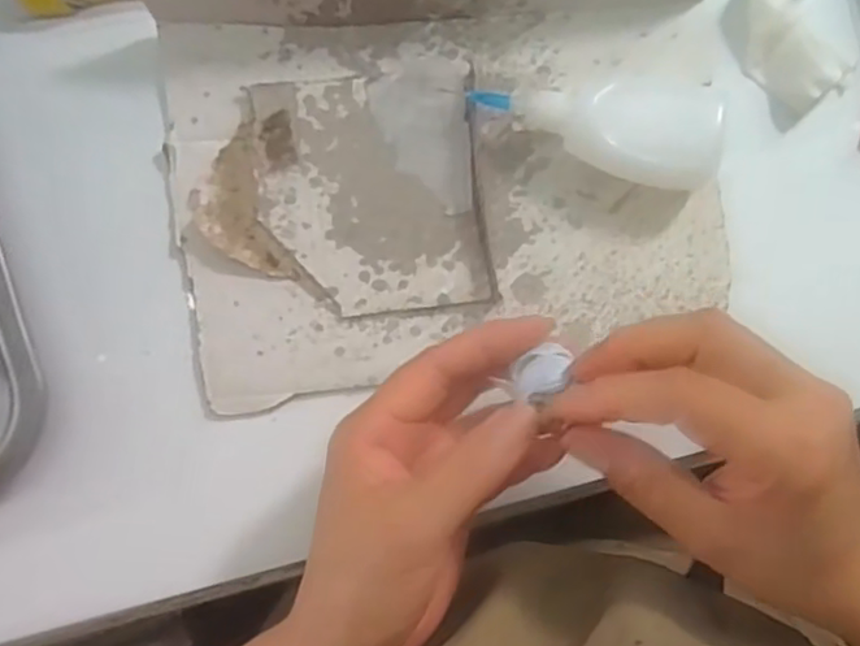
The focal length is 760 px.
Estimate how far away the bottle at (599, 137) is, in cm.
32.3
